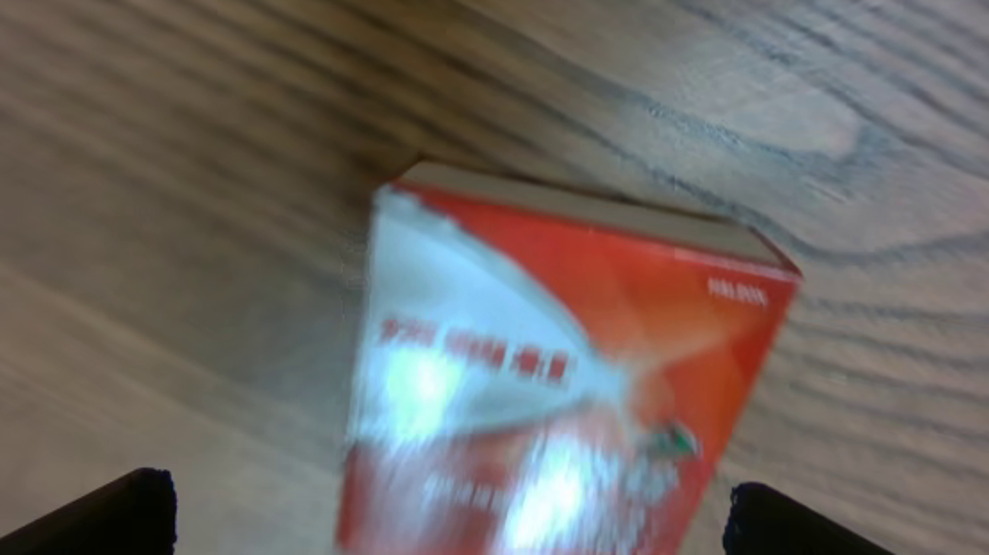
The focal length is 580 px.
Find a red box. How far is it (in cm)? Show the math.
Location: (572, 323)
Edge pixels: (359, 355), (730, 430)
Size in pixels = √((730 - 359)² + (430 - 355)²) = 379 px
Physical size ≈ 7.0 cm
Depth = focal length · physical size / size in pixels = 580 · 7.0 / 379 = 10.7 cm
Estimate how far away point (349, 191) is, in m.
0.129
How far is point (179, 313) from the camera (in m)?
0.146
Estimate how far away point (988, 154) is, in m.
0.109
